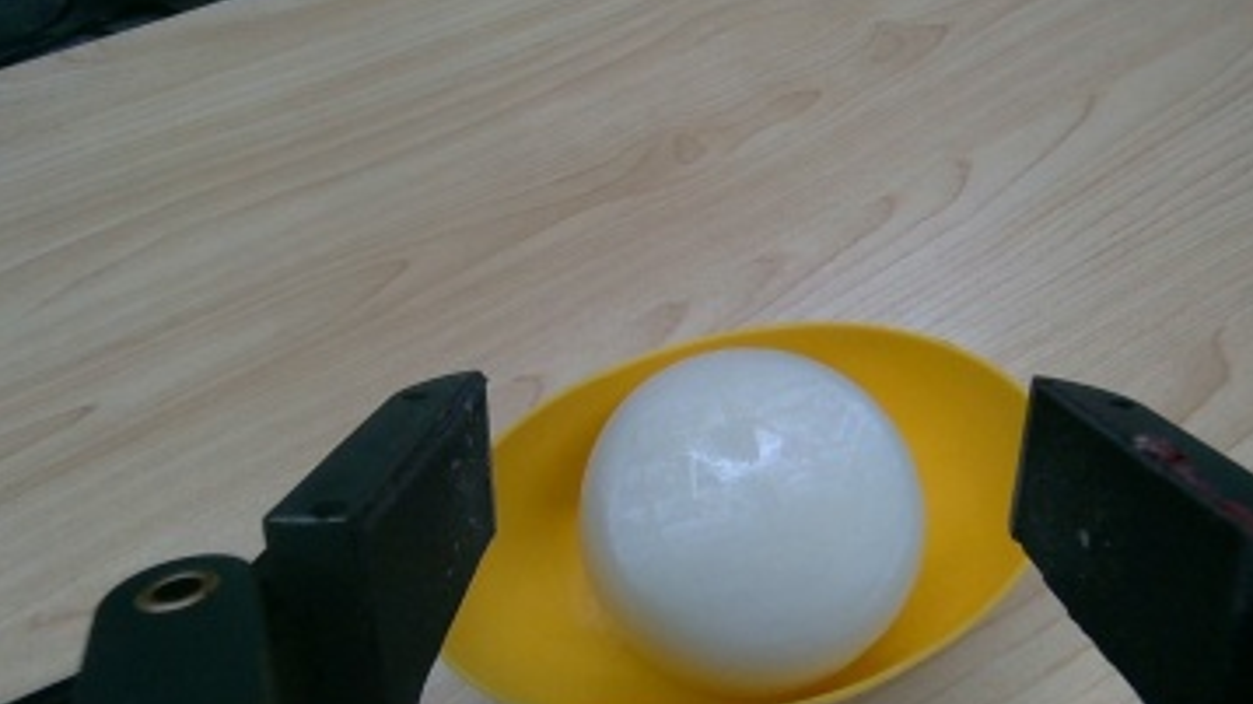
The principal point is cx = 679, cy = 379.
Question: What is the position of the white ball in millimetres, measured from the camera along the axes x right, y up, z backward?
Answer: [13, -23, -135]

